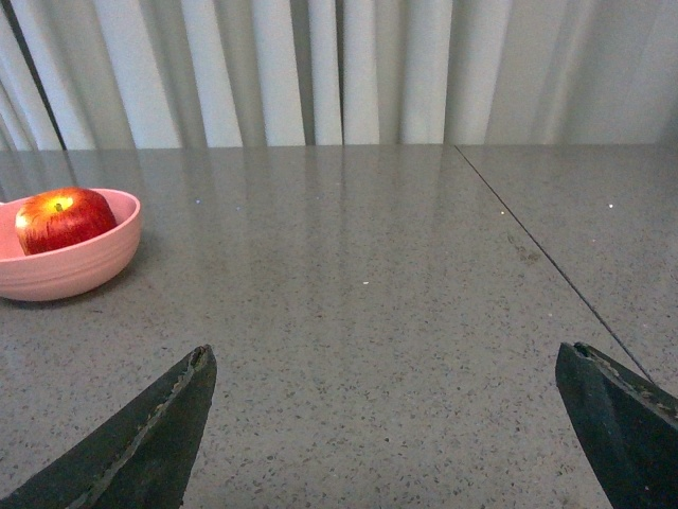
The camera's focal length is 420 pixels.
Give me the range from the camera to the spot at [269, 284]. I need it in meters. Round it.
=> 0.34 meters
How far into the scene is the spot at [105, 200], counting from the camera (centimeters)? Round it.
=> 35 centimeters
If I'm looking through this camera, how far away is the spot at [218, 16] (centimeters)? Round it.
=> 62 centimeters
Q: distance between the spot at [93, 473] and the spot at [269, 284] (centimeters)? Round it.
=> 28 centimeters
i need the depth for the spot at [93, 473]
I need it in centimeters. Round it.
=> 6 centimeters
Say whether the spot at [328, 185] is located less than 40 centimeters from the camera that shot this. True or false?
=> False
